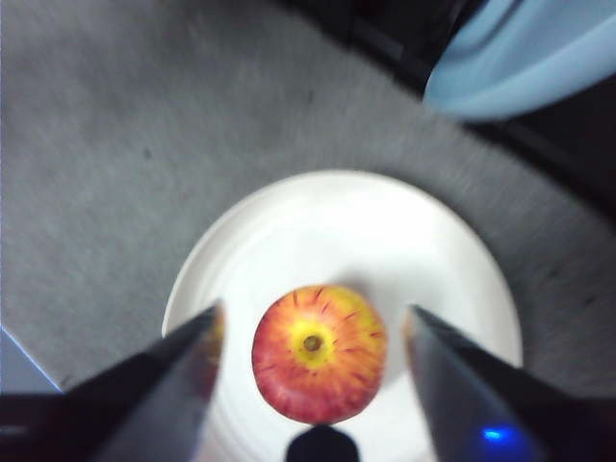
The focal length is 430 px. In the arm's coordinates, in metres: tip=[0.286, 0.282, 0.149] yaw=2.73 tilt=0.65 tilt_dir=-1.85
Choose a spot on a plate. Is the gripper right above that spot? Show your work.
Plate: pixel (289, 231)
Going straight down, the gripper lands at: (335, 332)
Error right in the image ≈ -0.030 m
Error up in the image ≈ 0.063 m
Image right, in the arm's axes = (cos(yaw), sin(yaw)) = (cos(2.73), sin(2.73)) = (-0.916, 0.400)
Image up, in the arm's axes = (-sin(yaw), cos(yaw)) = (-0.400, -0.916)
Move = error right × image right + error up × image up = -0.030 × (-0.916, 0.400) + 0.063 × (-0.400, -0.916) = (0.002, -0.070) m
Goal = tip + move = (0.286, 0.282) + (0.002, -0.070) = (0.288, 0.212) m
Distance to move = √(0.002² + (-0.070)²) = 0.070 m
Lined up (within 0.02 m)? 0.070 ≥ 0.02, so no
